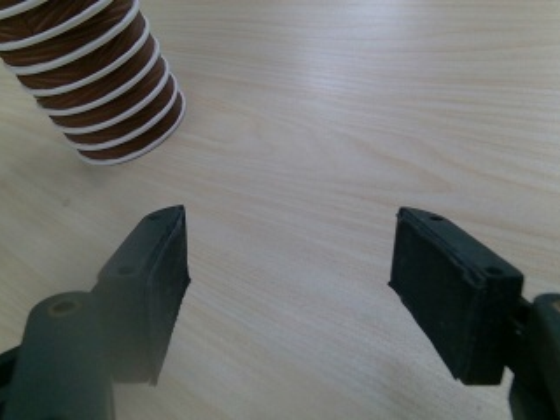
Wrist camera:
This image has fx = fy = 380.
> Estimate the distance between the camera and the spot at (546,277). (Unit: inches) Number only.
5.8
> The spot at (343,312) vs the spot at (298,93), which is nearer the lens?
spot at (343,312)
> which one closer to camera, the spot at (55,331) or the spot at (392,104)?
spot at (55,331)
